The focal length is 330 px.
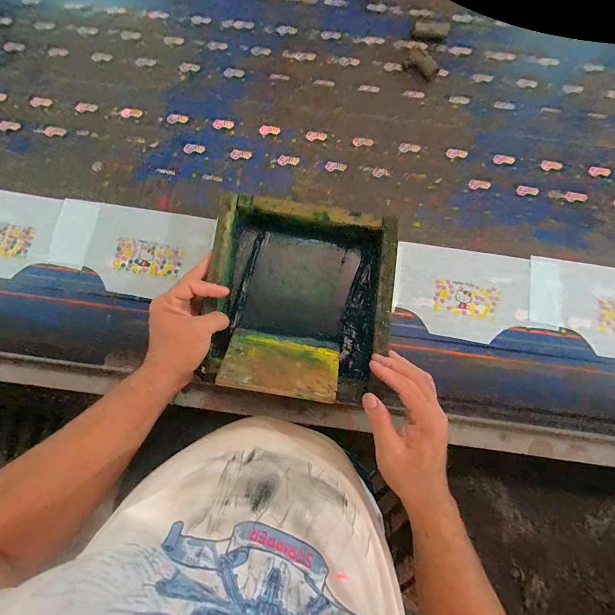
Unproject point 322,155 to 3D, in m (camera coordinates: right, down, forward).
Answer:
(0.024, -0.244, 0.533)

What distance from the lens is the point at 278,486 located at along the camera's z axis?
30.4 centimetres

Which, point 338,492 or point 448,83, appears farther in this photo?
point 448,83

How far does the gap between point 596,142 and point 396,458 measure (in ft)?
2.020

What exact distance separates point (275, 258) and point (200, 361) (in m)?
0.187

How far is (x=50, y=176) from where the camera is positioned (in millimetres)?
526

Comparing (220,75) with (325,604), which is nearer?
(325,604)

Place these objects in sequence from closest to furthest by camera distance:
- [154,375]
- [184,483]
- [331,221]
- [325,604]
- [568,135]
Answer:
[325,604], [184,483], [154,375], [331,221], [568,135]

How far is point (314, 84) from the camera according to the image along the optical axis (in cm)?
56.3

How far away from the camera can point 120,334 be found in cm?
48.5

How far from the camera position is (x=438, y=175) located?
0.532 m

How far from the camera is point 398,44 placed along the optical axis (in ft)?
1.899

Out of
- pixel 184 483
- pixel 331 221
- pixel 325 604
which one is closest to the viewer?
pixel 325 604

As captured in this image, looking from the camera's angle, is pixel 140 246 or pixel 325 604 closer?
pixel 325 604

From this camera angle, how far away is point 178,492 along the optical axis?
0.303 m

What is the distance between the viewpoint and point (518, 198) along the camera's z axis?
522 millimetres

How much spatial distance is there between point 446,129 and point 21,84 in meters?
0.723

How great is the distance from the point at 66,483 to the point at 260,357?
23.0 centimetres

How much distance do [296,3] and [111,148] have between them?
42.6 centimetres

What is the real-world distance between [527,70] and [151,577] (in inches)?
33.36

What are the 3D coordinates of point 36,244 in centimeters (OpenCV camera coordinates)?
(-41.1, -9.6, 50.2)

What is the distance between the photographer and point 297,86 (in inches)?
22.16

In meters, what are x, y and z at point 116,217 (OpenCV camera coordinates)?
(-0.296, -0.140, 0.512)
